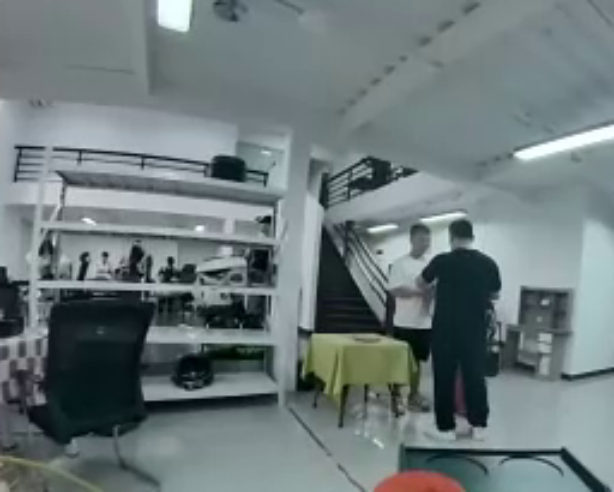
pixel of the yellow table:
(x=356, y=366)
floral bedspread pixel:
not in this picture
